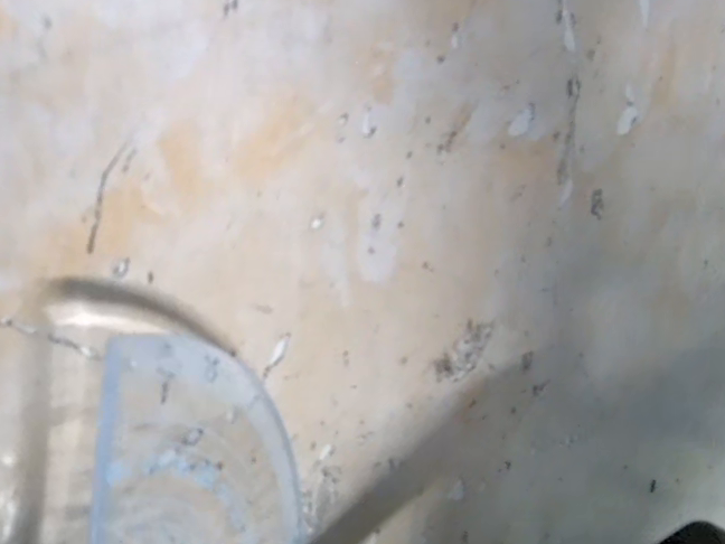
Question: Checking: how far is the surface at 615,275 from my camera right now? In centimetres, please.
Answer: 24.9 cm.

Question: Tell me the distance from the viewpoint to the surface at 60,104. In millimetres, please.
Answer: 84 mm.

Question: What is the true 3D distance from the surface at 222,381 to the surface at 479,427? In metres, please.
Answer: 0.092 m.

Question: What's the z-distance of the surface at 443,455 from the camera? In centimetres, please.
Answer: 17.9 cm.

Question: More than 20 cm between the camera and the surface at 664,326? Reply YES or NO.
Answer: YES.

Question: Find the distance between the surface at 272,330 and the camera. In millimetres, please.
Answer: 123 mm.

